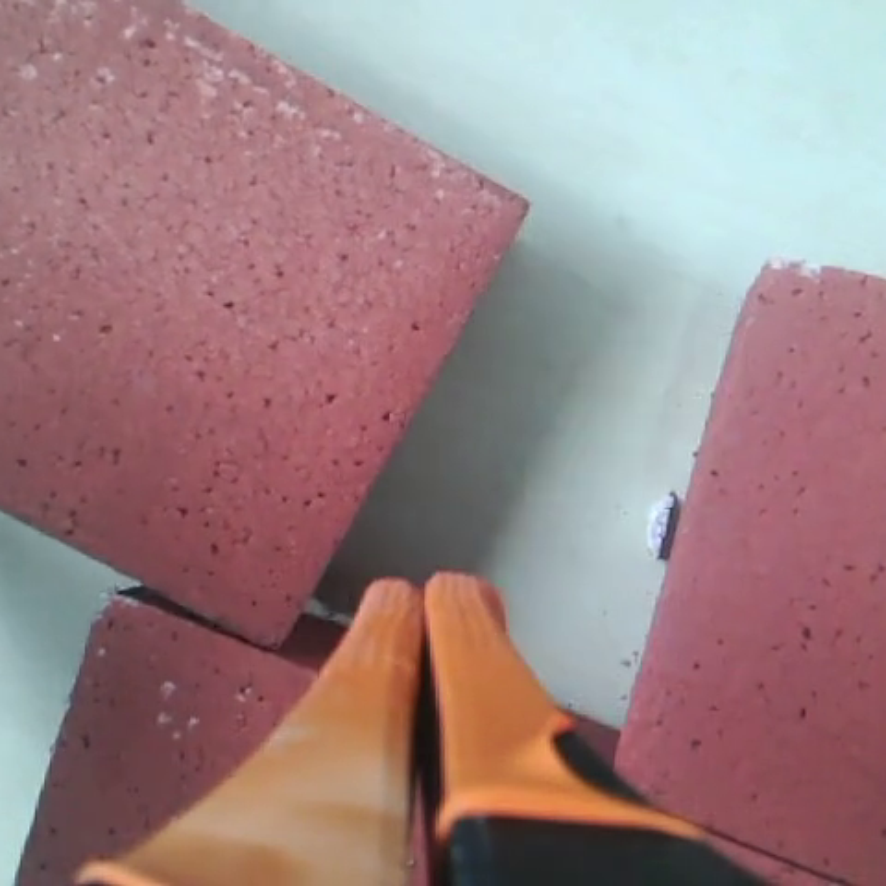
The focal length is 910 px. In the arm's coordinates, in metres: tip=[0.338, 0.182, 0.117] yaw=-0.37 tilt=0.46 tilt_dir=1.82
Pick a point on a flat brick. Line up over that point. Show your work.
Flat brick: pixel (851, 556)
Spot straight below the gripper: (554, 529)
Gap right in the picture: about 0.065 m
Gap up in the picture: about 0.004 m
Picture right, in the arm's axes = (cos(yaw), sin(yaw)) = (cos(-0.37), sin(-0.37)) = (0.932, -0.362)
Picture up, in the arm's axes = (-sin(yaw), cos(yaw)) = (0.362, 0.932)
Move = gap right * picture right + gap up * picture up = 0.065 * (0.932, -0.362) + 0.004 * (0.362, 0.932) = (0.062, -0.020) m
Target = tip + move = (0.338, 0.182) + (0.062, -0.020) = (0.400, 0.162) m
Distance to move = sqrt(0.062^2 + (-0.020)^2) = 0.065 m
Lined up already (within 0.02 m)? 0.065 >= 0.02, so no
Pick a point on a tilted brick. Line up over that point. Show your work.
Tilted brick: pixel (161, 298)
Spot straight below the gripper: (554, 529)
Gap right in the picture: about -0.075 m
Gap up in the picture: about 0.053 m
Picture right, in the arm's axes = (cos(yaw), sin(yaw)) = (cos(-0.37), sin(-0.37)) = (0.932, -0.362)
Picture up, in the arm's axes = (-sin(yaw), cos(yaw)) = (0.362, 0.932)
Move = gap right * picture right + gap up * picture up = -0.075 * (0.932, -0.362) + 0.053 * (0.362, 0.932) = (-0.051, 0.077) m
Target = tip + move = (0.338, 0.182) + (-0.051, 0.077) = (0.287, 0.259) m
Distance to move = sqrt((-0.051)^2 + 0.077^2) = 0.092 m
Lined up already (within 0.02 m)? 0.092 >= 0.02, so no
